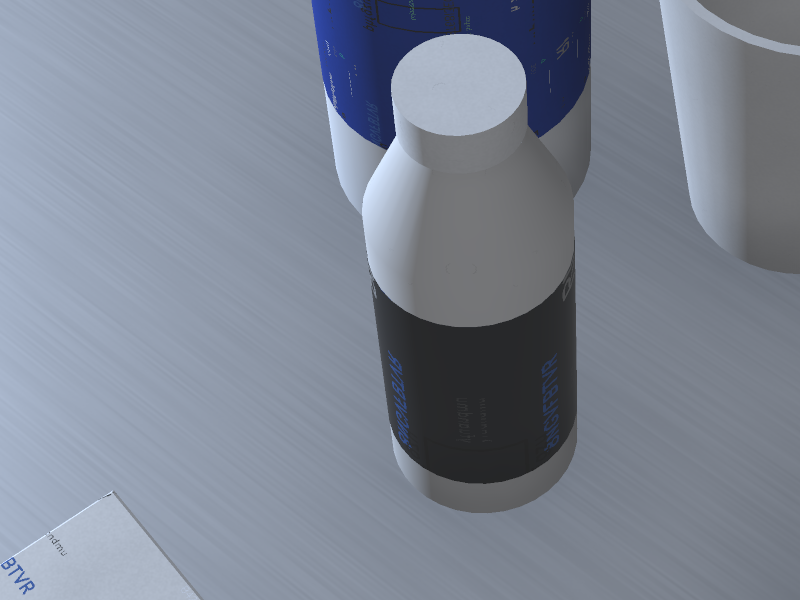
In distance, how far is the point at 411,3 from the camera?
582 millimetres

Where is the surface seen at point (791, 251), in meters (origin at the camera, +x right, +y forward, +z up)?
(0.108, 0.639, 0.013)

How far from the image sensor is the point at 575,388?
0.599 m

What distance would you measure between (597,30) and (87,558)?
263mm

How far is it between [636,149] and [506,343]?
5.84 inches

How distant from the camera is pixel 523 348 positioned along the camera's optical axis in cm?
55.4

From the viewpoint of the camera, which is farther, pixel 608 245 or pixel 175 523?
pixel 608 245

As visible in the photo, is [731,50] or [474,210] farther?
[731,50]

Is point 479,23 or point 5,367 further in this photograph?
point 5,367

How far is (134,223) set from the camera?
67.7cm

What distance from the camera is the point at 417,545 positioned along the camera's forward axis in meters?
0.607

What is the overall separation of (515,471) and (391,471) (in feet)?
0.132

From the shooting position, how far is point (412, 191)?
523 mm

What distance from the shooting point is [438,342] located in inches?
21.64

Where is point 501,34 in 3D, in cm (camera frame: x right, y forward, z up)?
(2.6, 59.3, 6.8)

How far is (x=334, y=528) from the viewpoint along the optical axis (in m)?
0.611

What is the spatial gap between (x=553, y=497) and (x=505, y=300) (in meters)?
0.094
